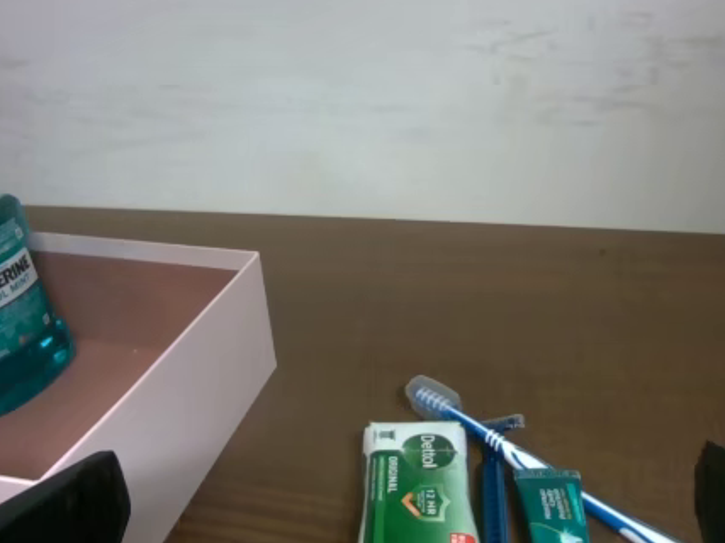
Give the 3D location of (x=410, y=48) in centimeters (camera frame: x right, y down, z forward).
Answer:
(4.8, -22.3, 55.0)

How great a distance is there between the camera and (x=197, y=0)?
1.860ft

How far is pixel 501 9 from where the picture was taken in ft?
1.70

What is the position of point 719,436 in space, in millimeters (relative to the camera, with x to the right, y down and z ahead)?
(217, 101, 321)

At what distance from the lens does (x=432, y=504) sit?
9.92 inches

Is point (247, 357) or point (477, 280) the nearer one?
point (247, 357)

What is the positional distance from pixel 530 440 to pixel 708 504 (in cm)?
26.0

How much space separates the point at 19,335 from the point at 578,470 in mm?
356

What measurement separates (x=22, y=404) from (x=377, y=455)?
25.1 centimetres

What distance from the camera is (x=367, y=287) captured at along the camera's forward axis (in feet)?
1.64

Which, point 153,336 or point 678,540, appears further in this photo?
point 153,336

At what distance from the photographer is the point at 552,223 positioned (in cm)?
60.6

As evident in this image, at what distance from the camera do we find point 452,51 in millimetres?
544

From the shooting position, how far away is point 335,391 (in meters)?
0.38

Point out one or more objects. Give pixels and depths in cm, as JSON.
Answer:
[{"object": "toothpaste tube", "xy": [552, 528], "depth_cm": 25.0}, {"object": "blue-white toothbrush", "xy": [598, 511], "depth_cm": 27.1}, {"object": "green-and-white soap packet", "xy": [423, 503], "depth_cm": 25.3}, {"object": "blue razor", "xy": [493, 496], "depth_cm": 27.3}]

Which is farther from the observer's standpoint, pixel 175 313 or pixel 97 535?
pixel 175 313

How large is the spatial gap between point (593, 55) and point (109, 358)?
1.654ft

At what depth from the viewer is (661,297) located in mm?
465
